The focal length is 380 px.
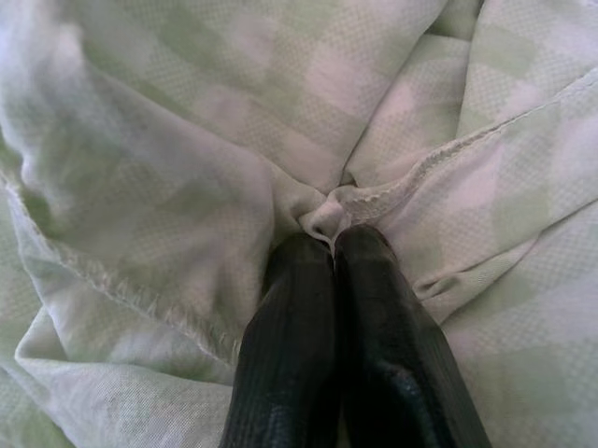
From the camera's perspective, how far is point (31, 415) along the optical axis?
86 mm

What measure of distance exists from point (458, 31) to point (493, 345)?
2.86 inches

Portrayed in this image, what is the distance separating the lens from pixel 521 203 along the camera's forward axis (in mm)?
79

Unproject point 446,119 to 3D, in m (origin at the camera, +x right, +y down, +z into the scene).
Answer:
(0.035, -0.023, 0.091)

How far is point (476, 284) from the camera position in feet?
0.251

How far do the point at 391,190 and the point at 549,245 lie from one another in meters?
0.034

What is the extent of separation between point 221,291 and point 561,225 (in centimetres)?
7.0

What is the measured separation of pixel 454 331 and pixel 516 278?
0.019 meters

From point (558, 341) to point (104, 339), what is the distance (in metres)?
0.091

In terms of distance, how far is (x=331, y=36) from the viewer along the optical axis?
8.1cm

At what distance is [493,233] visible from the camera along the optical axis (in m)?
0.078

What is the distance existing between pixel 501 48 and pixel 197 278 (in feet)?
0.266

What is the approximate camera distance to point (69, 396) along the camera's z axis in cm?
7.7

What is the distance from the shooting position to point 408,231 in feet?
0.297

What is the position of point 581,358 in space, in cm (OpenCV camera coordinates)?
(5.2, 2.6, 7.0)

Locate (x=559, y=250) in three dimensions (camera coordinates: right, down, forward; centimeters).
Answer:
(5.2, 0.7, 7.7)

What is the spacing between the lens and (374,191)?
101 millimetres

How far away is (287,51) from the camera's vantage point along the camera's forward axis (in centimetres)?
8.2
